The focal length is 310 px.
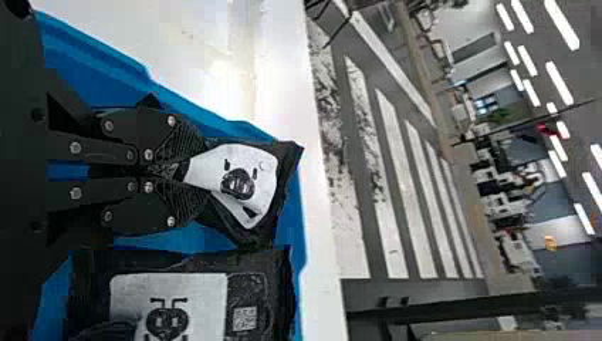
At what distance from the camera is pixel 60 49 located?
0.181 meters

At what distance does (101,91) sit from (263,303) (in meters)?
0.181

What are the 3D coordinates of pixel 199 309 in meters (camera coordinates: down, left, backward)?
(0.086, 0.065, -0.189)

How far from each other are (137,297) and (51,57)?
5.95 inches

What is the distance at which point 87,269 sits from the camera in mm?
180

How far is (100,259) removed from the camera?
18.3 cm

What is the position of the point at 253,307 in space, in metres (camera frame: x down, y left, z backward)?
(0.092, 0.035, -0.205)

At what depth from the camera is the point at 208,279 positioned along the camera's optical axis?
0.199 metres

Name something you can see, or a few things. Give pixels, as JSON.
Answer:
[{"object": "black package", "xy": [244, 182]}]

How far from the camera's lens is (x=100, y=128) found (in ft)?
0.392

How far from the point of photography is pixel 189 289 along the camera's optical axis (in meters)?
0.192

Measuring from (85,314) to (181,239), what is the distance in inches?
3.75

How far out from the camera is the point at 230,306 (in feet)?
0.649

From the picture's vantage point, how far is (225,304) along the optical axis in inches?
7.74

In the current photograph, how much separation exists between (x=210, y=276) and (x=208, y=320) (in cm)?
2.6
